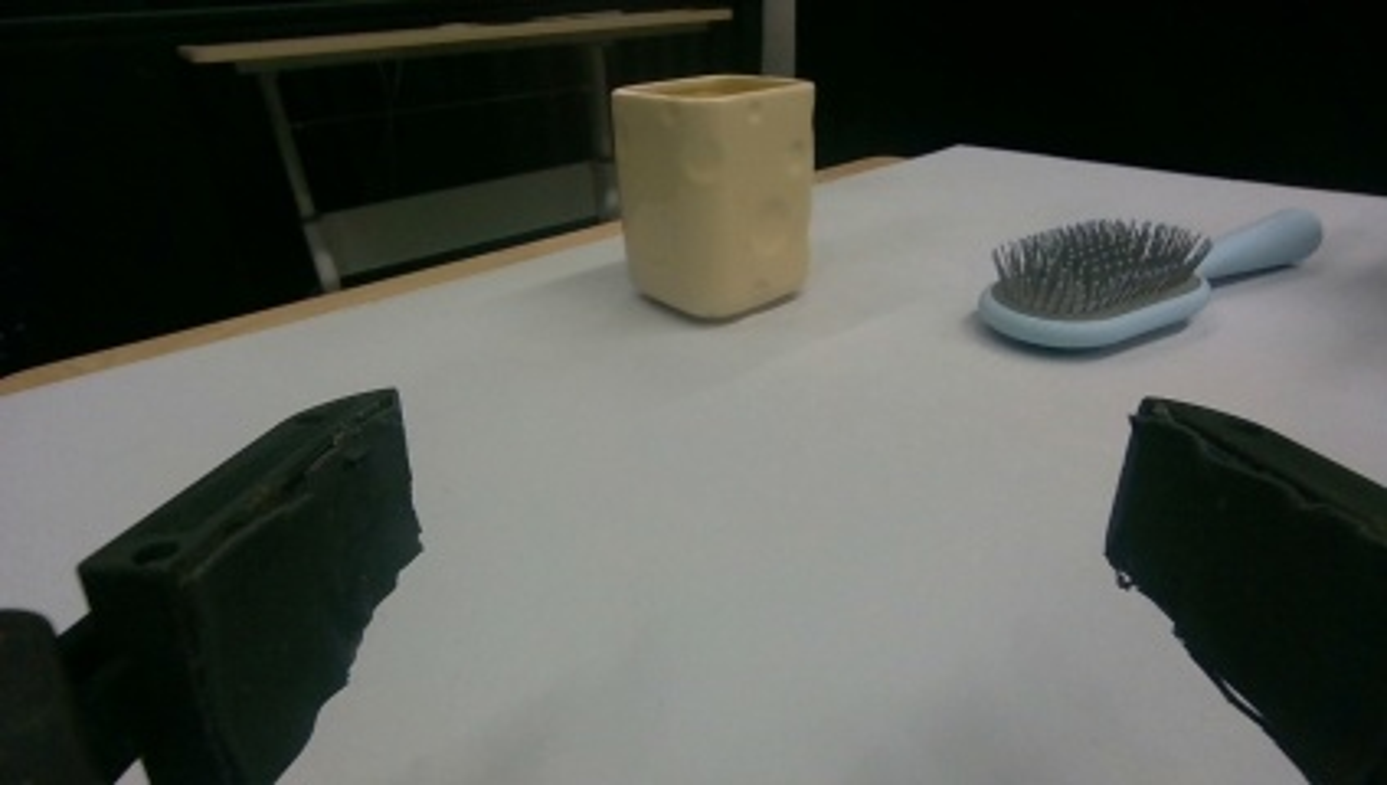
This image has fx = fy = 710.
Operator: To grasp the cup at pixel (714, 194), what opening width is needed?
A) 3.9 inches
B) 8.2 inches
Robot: A) 3.9 inches
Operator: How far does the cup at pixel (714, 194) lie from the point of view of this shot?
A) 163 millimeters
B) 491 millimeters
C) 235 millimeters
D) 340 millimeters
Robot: D) 340 millimeters
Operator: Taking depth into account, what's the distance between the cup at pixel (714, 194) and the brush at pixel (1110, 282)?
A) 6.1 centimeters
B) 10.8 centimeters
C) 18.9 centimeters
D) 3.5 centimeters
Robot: C) 18.9 centimeters
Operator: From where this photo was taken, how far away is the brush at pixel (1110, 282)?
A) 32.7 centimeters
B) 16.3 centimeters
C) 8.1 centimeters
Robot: A) 32.7 centimeters
